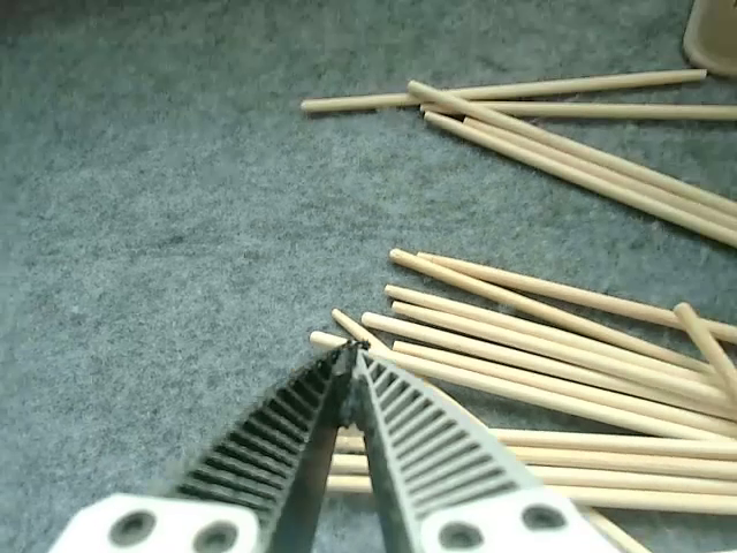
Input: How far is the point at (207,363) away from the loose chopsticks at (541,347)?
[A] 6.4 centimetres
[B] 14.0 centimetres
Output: B
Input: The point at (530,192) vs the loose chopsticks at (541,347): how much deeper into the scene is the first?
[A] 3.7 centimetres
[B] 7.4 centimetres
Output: A
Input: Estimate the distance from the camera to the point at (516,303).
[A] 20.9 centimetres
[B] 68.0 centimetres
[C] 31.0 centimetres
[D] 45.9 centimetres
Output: A
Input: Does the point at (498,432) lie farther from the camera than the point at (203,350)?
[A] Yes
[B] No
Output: B
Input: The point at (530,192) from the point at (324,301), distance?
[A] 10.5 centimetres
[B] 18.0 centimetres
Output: A
